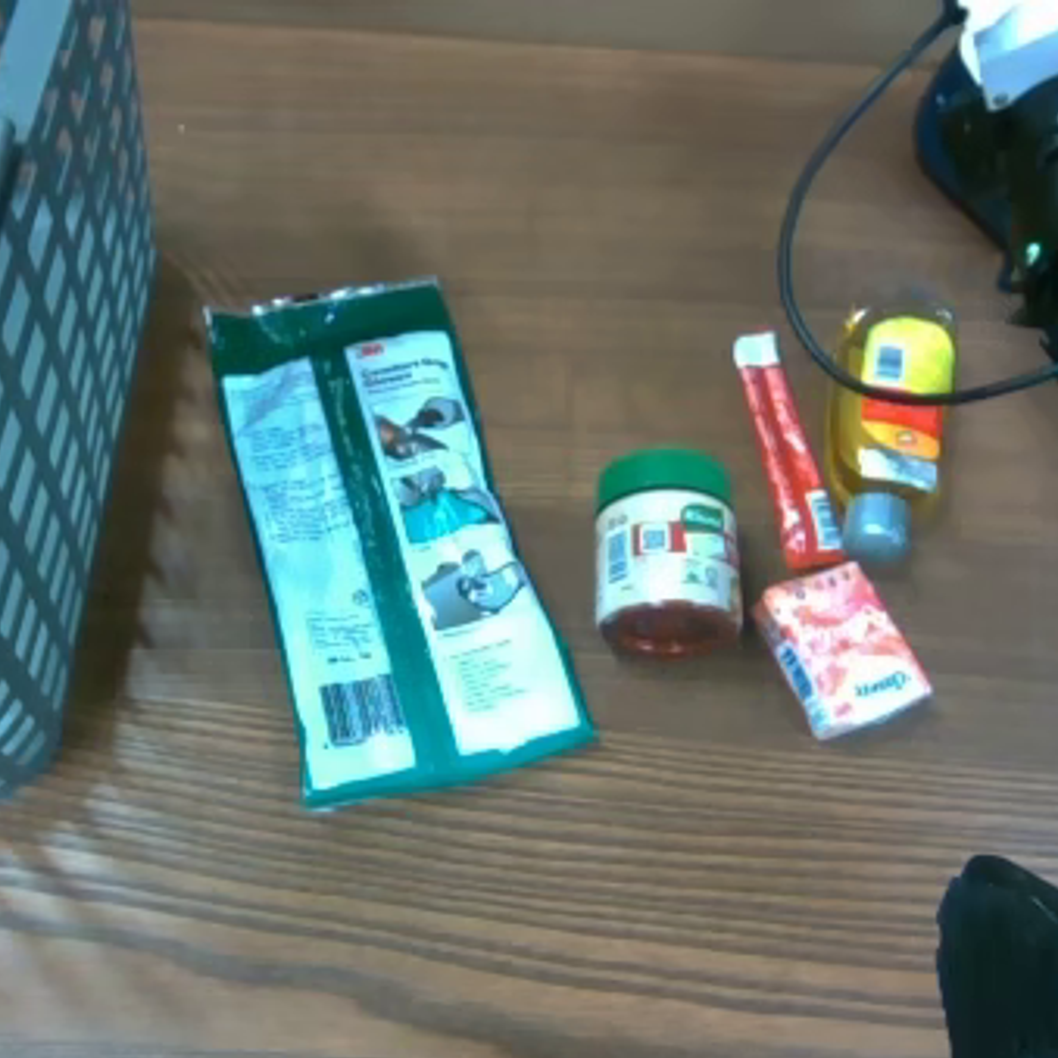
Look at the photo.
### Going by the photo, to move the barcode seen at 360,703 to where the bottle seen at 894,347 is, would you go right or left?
right

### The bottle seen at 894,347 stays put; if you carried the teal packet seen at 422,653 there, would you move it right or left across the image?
right

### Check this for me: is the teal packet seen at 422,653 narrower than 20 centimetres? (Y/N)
Y

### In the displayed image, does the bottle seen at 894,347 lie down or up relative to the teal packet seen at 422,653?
up

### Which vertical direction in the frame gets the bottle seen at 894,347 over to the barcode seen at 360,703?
down

